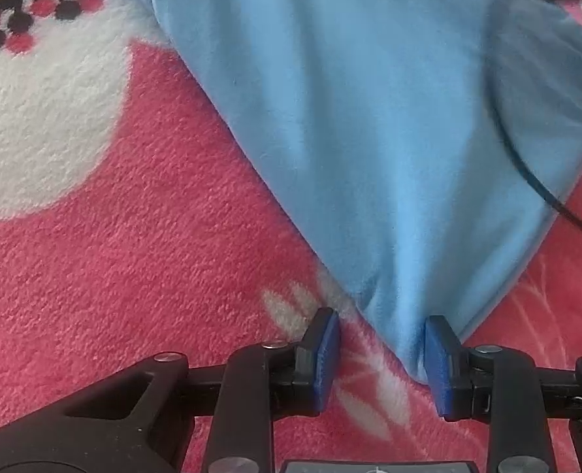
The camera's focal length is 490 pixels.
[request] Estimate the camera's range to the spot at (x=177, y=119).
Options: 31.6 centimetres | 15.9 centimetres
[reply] 15.9 centimetres
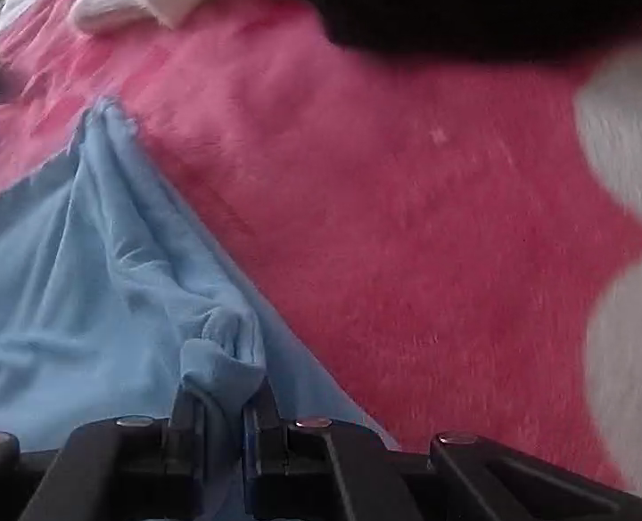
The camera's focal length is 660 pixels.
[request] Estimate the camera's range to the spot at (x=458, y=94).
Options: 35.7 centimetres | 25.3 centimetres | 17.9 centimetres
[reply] 25.3 centimetres
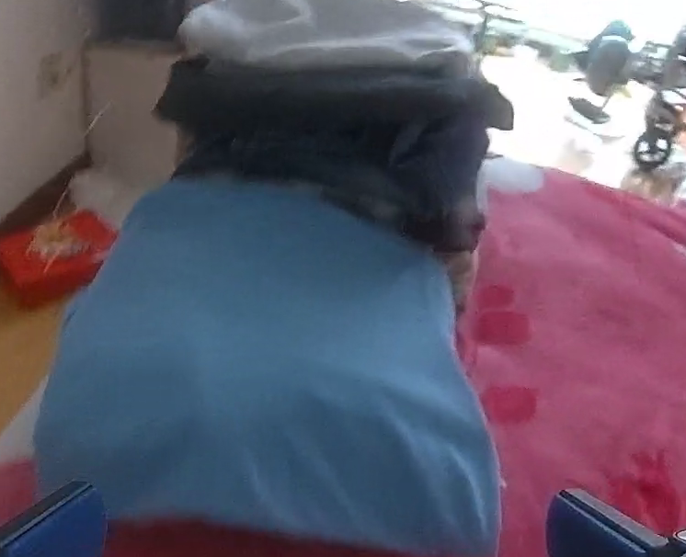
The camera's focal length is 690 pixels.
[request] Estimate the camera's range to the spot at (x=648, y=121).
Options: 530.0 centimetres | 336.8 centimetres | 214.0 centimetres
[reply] 214.0 centimetres
